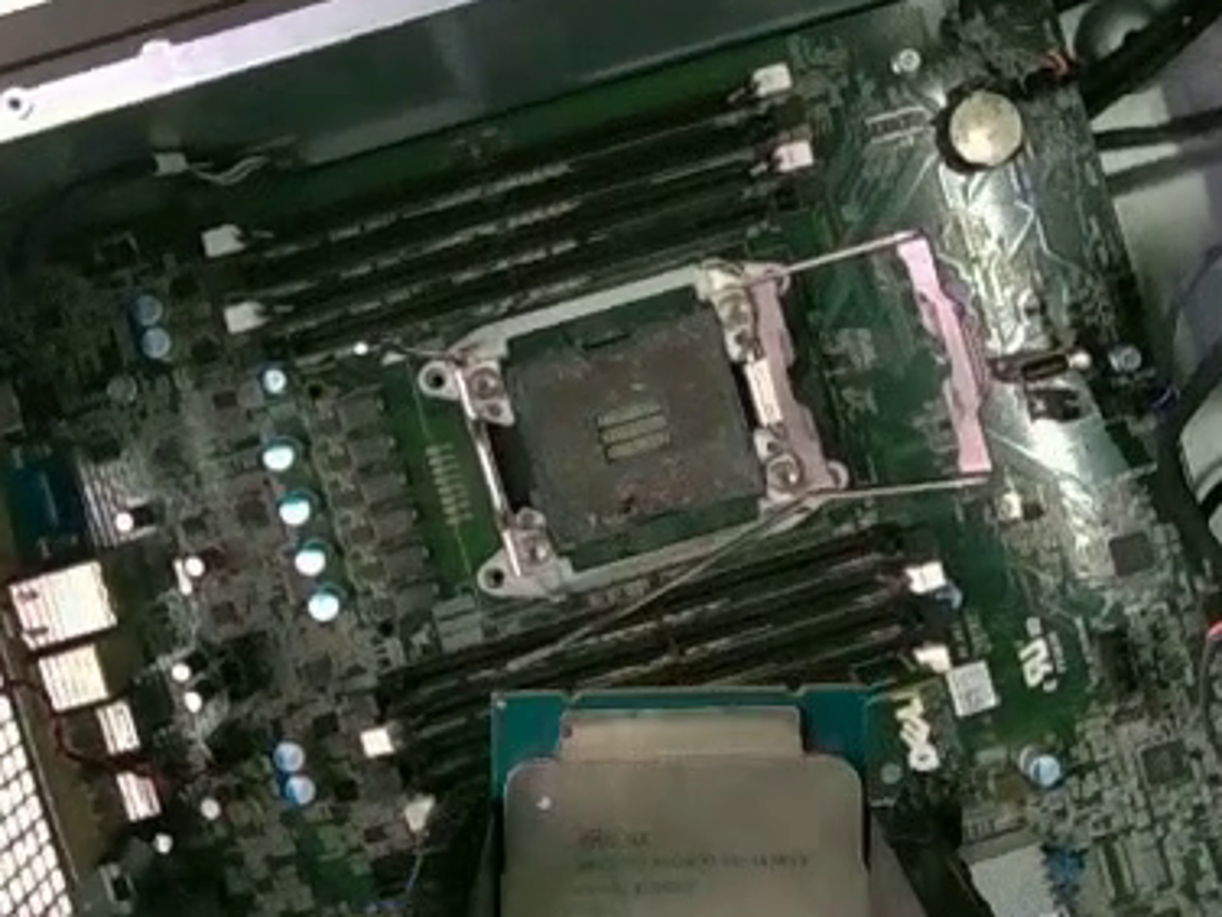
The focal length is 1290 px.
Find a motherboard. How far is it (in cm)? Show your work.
Pixel: (729, 369)
Edges: (58, 706), (1145, 477)
Size in pixels = √((1145 − 58)² + (706 − 477)²) = 1111 px
Actual size ≈ 29.2 cm
Distance from the camera = focal length × actual size ÷ size in pixels = 1290 × 29.2 ÷ 1111 = 33.9 cm
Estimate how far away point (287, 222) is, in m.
0.346
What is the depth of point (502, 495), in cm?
34.7
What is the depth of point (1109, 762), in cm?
35.4
